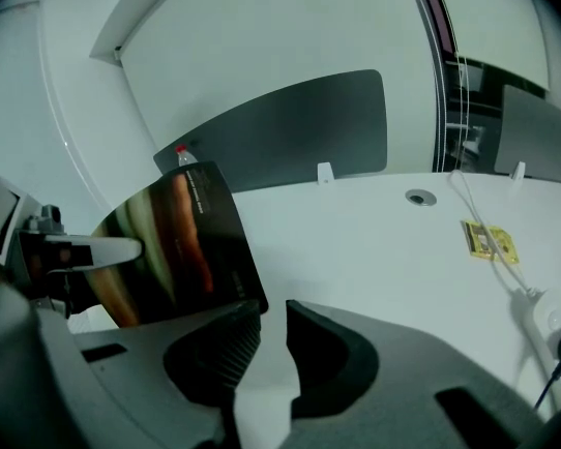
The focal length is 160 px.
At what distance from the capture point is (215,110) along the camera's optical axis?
1.631 ft

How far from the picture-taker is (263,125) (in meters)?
0.352

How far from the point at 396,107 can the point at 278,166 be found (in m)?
0.427

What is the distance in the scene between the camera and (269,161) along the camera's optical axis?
1.378ft

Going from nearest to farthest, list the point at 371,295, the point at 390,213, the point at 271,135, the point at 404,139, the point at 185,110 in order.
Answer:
the point at 371,295, the point at 390,213, the point at 271,135, the point at 404,139, the point at 185,110

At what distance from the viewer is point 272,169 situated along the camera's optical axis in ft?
1.423

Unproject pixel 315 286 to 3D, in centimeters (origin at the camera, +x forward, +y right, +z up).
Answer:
(20.0, 4.7, -8.3)

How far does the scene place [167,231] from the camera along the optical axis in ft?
0.499

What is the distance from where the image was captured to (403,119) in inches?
14.51

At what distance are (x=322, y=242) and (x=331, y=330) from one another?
0.198 meters

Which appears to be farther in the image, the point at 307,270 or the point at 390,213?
the point at 390,213

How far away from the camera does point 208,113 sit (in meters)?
0.509

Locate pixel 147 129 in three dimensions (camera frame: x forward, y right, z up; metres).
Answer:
(0.611, -0.729, 0.527)

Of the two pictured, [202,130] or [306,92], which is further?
[202,130]

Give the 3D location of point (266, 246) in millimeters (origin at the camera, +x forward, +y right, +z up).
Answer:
(285, -26, -41)

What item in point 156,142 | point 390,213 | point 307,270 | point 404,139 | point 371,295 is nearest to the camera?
point 371,295

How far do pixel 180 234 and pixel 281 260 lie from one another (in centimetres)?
15.6

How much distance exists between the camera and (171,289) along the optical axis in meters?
0.139

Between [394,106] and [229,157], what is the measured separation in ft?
1.799

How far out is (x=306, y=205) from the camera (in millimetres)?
353

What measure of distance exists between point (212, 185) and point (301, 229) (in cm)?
17.7

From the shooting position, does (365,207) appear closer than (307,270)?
No

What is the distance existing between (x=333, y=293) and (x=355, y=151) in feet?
1.048
